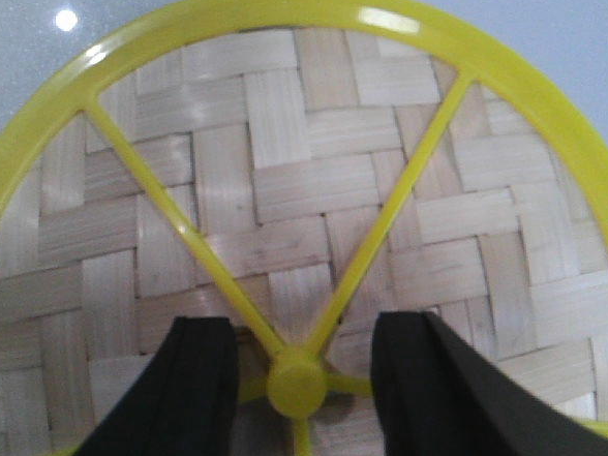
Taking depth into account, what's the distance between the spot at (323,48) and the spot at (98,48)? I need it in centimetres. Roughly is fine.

About 7cm.

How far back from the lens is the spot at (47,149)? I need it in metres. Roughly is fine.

About 0.14m.

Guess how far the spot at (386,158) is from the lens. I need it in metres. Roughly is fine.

Looks like 0.14m.

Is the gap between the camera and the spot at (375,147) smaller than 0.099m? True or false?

False

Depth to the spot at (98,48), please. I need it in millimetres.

It's roughly 147mm from the lens.

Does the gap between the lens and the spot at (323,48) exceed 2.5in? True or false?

True

